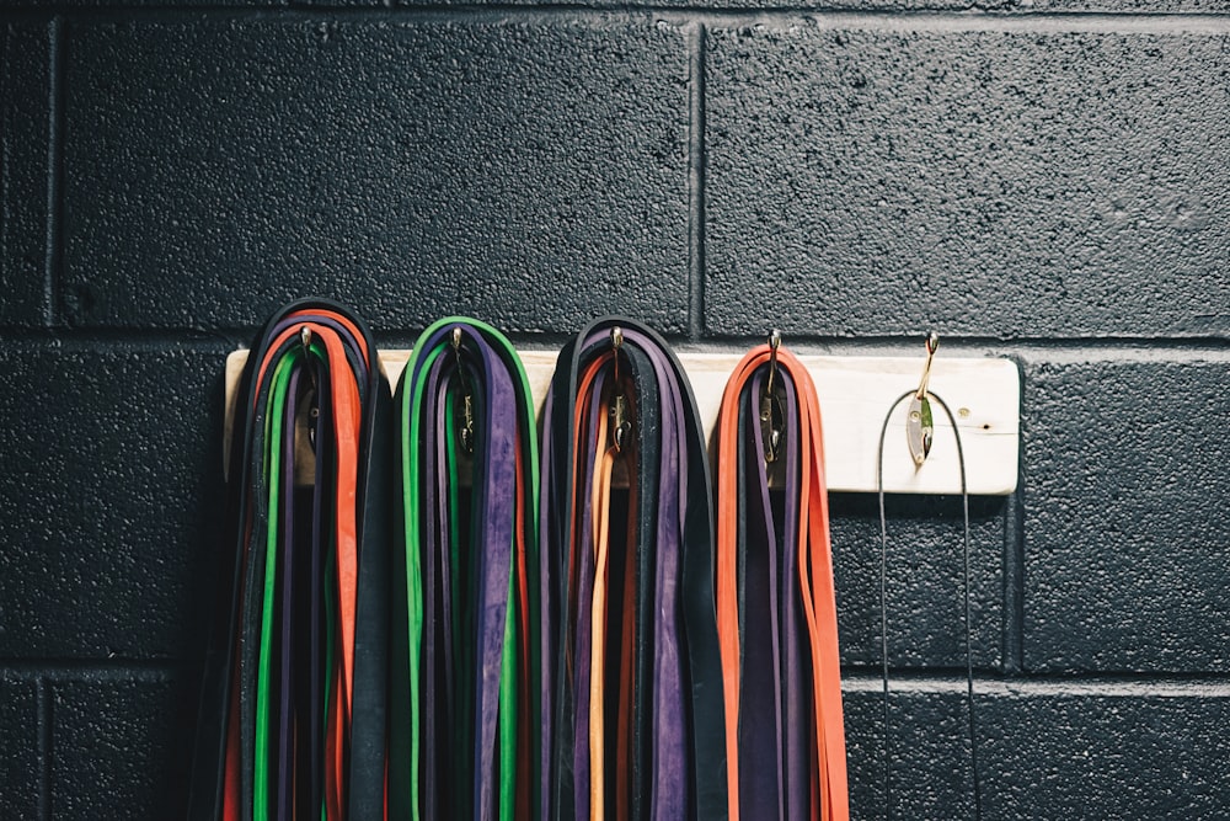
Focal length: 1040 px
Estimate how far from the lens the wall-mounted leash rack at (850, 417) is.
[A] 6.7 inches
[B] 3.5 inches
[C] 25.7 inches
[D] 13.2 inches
C
